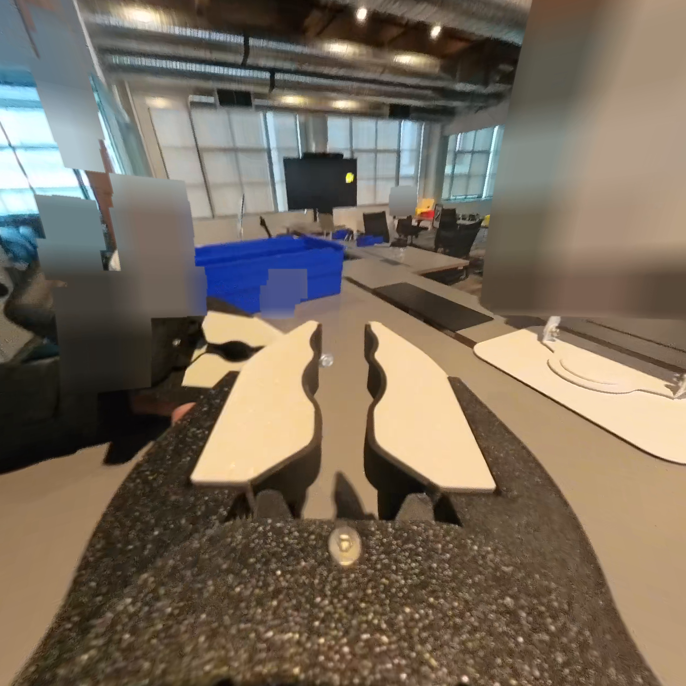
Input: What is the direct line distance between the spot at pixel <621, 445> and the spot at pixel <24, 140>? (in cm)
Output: 622.7 centimetres
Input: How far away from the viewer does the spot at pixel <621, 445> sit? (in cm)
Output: 25.6 centimetres
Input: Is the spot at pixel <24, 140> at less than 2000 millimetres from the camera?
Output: nope
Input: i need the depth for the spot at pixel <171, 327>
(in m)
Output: 0.234 metres
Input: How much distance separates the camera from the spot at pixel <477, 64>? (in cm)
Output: 474.8 centimetres
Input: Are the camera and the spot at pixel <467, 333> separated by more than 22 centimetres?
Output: yep
